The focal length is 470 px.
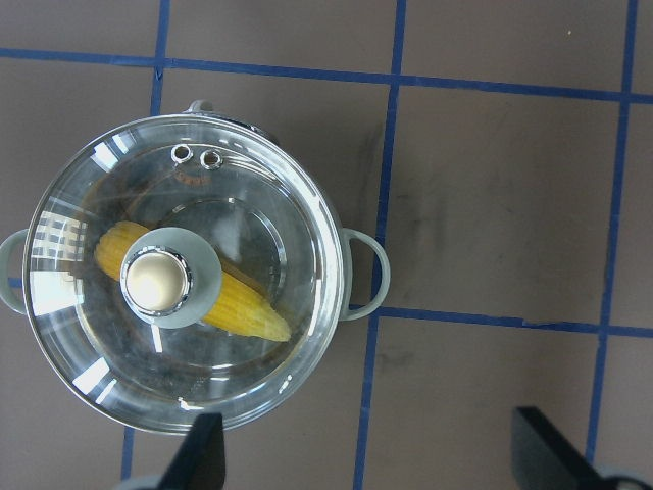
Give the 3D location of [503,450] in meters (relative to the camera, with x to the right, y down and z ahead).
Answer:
(0.177, 0.217, 0.488)

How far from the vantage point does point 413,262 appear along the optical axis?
48.7 cm

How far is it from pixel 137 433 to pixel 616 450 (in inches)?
19.68

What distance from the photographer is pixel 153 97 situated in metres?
0.488

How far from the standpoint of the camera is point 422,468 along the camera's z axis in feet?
1.606

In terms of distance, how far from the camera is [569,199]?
1.587 feet

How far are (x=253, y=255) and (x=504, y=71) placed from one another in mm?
315

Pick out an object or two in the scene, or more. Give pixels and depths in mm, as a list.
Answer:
- lid (156, 284): 291 mm

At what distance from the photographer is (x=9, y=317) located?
49.3 centimetres

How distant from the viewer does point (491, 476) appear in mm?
489

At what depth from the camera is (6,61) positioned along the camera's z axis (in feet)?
1.604

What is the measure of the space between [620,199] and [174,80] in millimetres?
476

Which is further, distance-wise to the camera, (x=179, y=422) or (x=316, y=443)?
(x=316, y=443)

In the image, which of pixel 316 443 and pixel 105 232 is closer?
pixel 105 232

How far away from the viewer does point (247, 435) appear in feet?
1.614

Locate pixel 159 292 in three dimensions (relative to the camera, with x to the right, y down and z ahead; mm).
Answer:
(-107, 31, 291)

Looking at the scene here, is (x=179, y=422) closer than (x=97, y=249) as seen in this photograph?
Yes

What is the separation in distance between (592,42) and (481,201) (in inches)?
7.83
